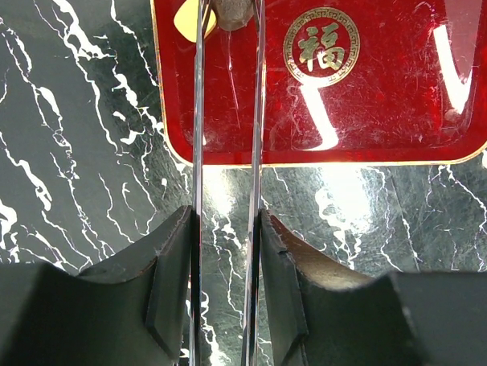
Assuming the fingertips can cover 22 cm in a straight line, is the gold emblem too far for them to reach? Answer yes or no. No.
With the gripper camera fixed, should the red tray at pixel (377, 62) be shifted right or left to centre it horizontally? Left.
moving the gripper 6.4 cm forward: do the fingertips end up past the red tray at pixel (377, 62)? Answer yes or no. No.
